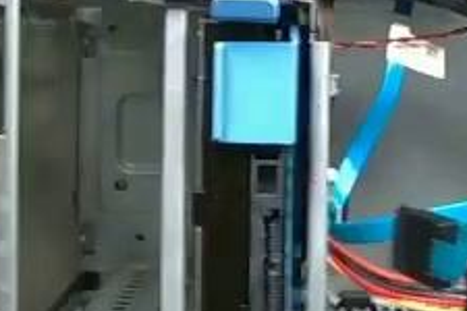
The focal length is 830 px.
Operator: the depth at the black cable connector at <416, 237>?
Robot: Roughly 6.7 in
